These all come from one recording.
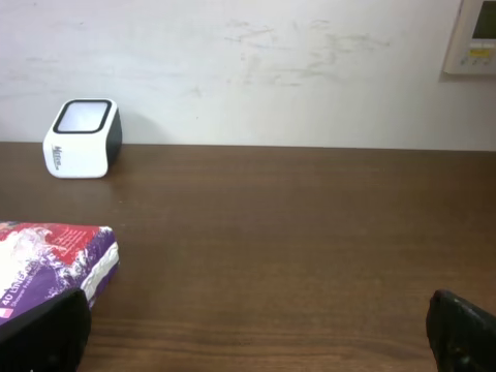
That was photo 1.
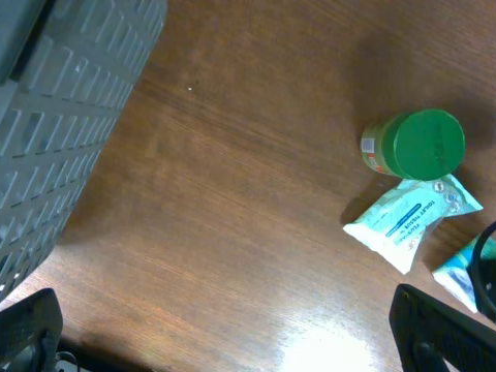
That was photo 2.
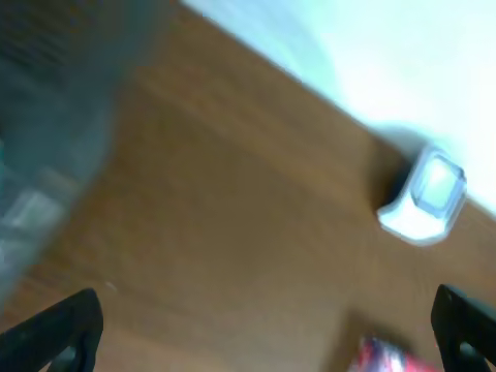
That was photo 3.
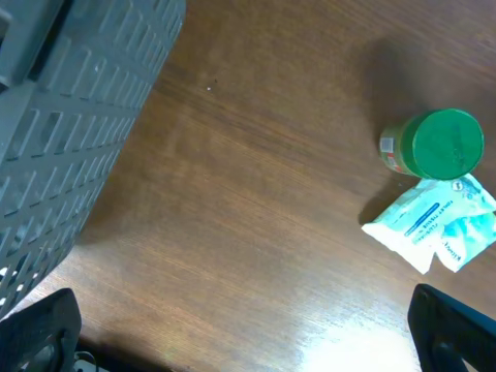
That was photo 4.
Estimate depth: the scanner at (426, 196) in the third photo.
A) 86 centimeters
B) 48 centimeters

B

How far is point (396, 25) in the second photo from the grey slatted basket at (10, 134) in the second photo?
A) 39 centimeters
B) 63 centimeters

A

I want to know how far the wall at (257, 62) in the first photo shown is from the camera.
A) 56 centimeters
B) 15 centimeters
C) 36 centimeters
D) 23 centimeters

A

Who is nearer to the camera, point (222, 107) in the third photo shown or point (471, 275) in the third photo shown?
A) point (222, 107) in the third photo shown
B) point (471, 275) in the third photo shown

A

